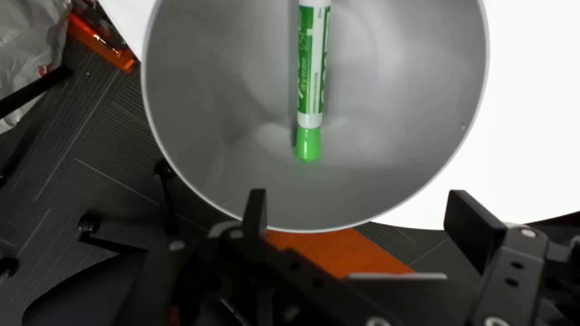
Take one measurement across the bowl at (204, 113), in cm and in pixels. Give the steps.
Real span ≈ 17.0 cm
Opposite edges: (147, 116), (475, 116)
Apparent span = 475 − 147 = 328 px
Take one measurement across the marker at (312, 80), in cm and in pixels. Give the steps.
Real span ≈ 1.7 cm
Opposite edges: (297, 80), (324, 80)
Apparent span = 324 − 297 = 27 px
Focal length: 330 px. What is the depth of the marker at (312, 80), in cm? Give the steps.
Distance = focal length × real span ÷ apparent span = 330 × 1.7 ÷ 27 = 20.8 cm
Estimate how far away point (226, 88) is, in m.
0.22
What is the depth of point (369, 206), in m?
0.21
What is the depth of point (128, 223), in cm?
126.6
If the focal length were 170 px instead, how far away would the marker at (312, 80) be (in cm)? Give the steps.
Distance = focal length × real span ÷ apparent span = 170 × 1.7 ÷ 27 = 10.7 cm
